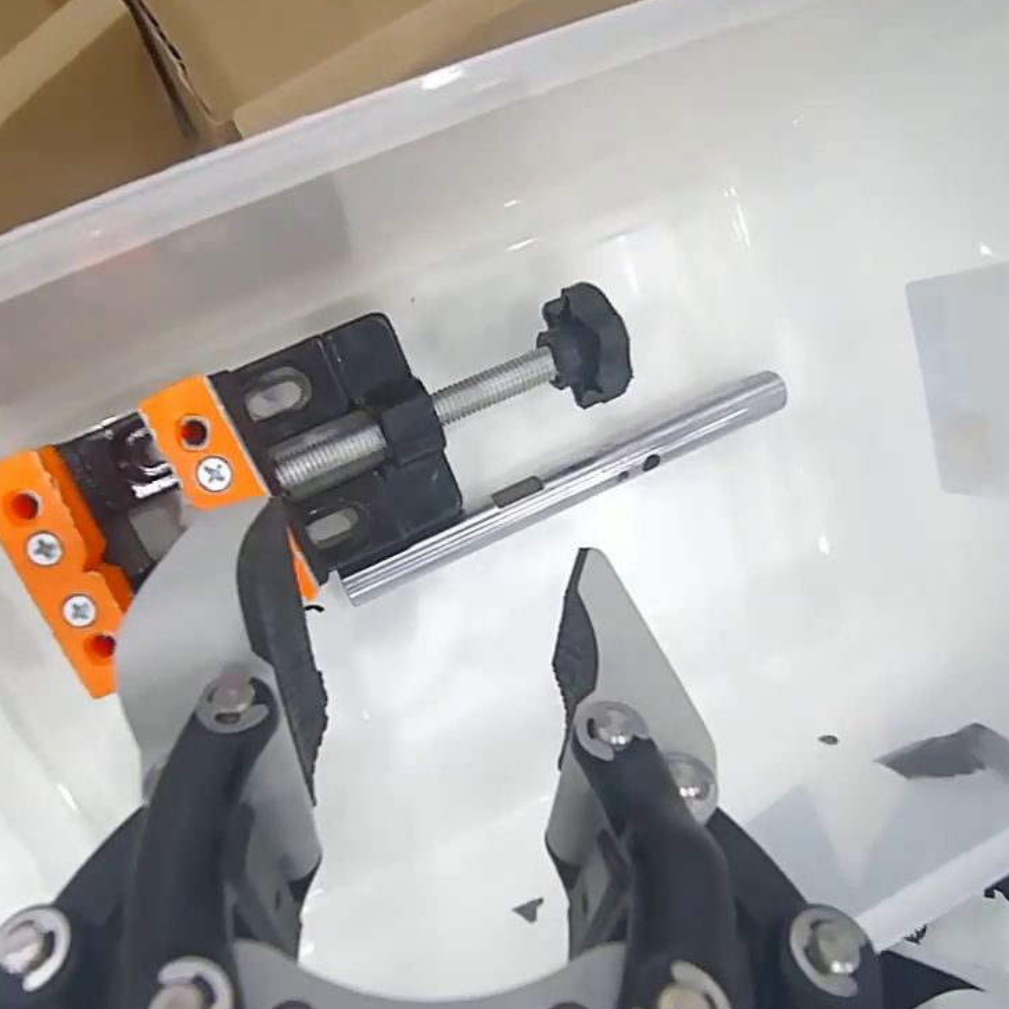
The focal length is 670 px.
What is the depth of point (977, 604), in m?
0.197
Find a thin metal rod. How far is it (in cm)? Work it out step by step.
Pixel: (571, 473)
Endpoints: (348, 587), (784, 383)
Size in the image = √((784 − 348)² + (587 − 383)²) = 481 px
Physical size ≈ 15.4 cm
Depth = focal length × physical size / size in the image = 670 × 15.4 / 481 = 21.5 cm
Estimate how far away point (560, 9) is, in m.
0.133
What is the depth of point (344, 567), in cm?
19.2
